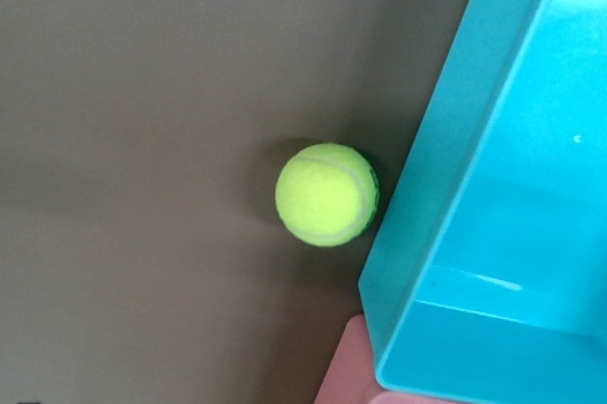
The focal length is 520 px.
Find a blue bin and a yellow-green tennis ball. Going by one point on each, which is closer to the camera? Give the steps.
Blue bin: pixel (511, 280), depth ≈ 41.2 cm
Yellow-green tennis ball: pixel (327, 193), depth ≈ 32.0 cm
Comparison: 32.0 < 41.2
Answer: yellow-green tennis ball
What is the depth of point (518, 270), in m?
0.408
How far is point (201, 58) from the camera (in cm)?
33.3
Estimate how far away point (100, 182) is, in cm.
36.8
